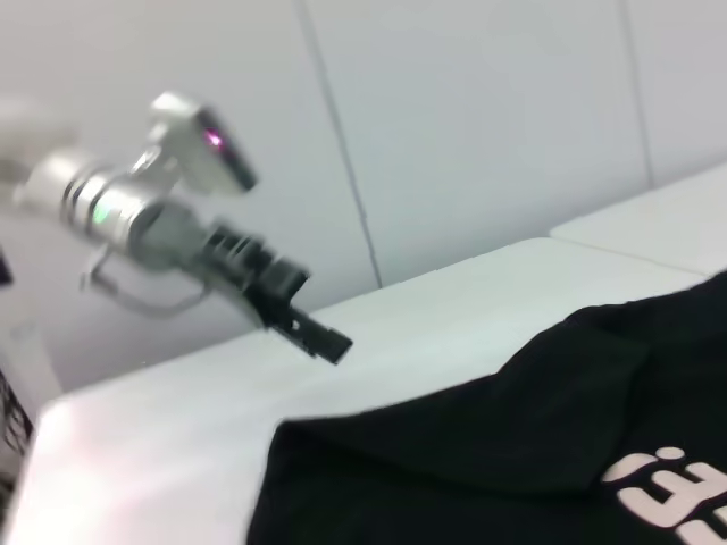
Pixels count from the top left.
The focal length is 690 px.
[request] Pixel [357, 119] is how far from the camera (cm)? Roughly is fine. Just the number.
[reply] 79
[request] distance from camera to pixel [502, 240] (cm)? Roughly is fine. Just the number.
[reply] 87
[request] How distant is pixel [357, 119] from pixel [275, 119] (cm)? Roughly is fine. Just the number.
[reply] 9
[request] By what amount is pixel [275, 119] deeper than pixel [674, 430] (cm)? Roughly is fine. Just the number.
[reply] 36
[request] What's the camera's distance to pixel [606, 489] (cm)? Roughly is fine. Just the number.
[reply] 36
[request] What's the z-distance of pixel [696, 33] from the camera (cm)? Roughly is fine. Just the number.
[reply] 86
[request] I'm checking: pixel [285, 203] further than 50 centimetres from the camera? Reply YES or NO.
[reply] YES
